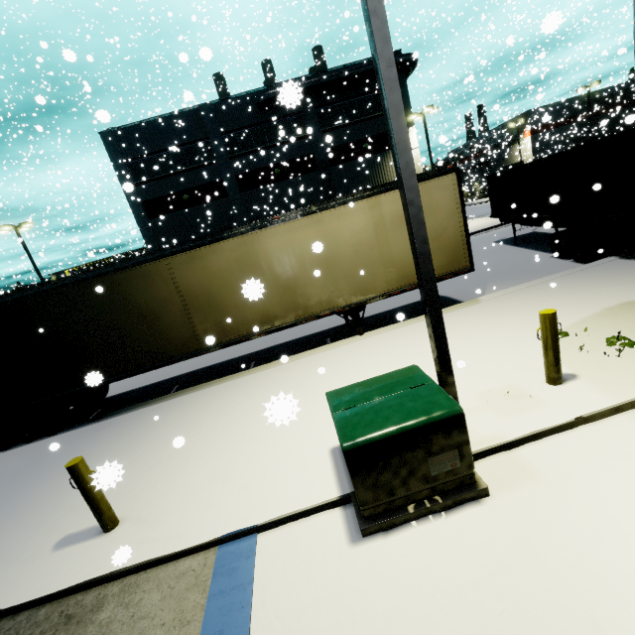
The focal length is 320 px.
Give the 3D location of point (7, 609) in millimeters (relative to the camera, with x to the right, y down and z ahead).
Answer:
(-3706, 3493, 3795)

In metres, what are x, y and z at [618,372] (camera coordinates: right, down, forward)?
(4.41, 0.81, 4.65)

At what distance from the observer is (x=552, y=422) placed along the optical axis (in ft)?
13.5

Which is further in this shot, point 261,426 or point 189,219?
point 189,219

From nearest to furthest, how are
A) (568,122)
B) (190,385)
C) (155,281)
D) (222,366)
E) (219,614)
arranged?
1. (219,614)
2. (155,281)
3. (190,385)
4. (222,366)
5. (568,122)

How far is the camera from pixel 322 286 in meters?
8.38

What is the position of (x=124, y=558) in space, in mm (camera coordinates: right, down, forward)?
(-1914, 2386, 3148)

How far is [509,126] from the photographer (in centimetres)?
4794

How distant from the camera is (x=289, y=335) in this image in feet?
39.5

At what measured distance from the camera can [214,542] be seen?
12.8 feet

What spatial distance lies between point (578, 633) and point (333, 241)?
737 cm

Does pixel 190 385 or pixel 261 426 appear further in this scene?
pixel 190 385

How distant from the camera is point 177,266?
309 inches

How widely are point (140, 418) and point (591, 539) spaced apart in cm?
863

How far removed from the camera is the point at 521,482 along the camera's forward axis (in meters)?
3.60

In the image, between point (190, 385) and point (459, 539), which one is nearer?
point (459, 539)

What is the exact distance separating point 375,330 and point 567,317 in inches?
170

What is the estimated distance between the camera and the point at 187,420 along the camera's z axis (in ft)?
23.5

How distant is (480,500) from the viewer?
354 cm

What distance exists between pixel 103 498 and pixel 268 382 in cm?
395

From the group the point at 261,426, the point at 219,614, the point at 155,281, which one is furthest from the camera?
the point at 155,281

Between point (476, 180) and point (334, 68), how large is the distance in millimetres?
47536

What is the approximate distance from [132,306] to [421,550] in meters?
7.87
